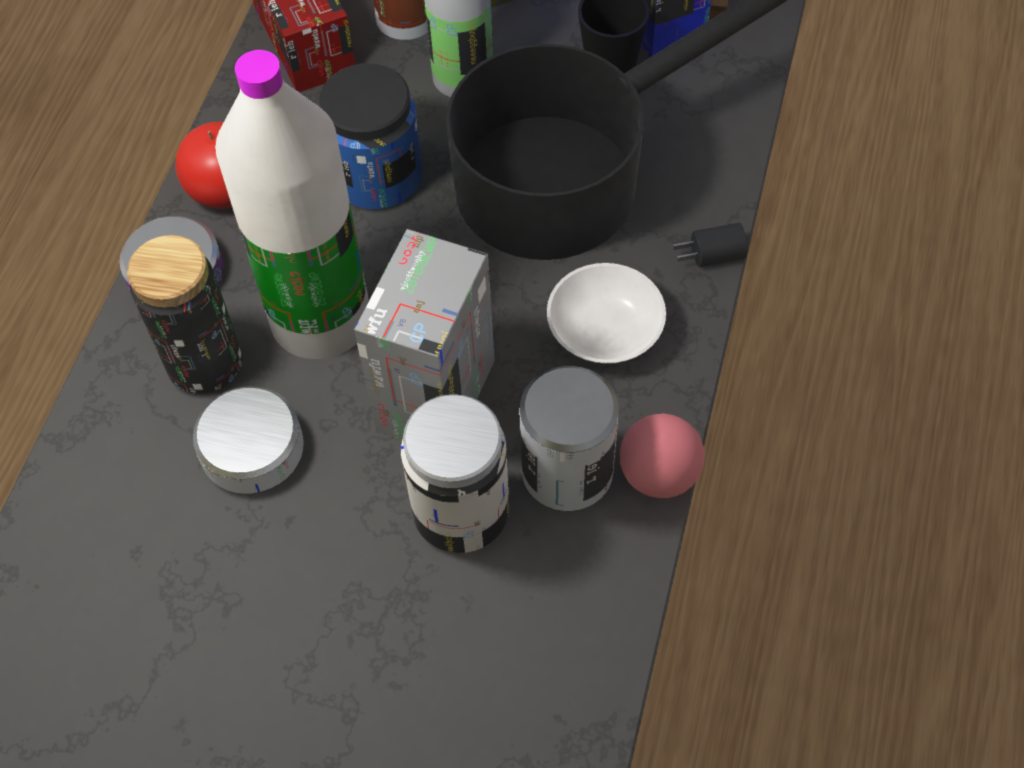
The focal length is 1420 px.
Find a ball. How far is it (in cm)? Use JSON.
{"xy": [662, 455], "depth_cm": 108.4}
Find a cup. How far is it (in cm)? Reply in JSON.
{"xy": [614, 23], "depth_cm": 134.8}
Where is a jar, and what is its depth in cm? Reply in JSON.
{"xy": [456, 473], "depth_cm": 100.8}
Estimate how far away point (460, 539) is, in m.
1.09
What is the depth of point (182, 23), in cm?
265.6
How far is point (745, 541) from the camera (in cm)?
210.2
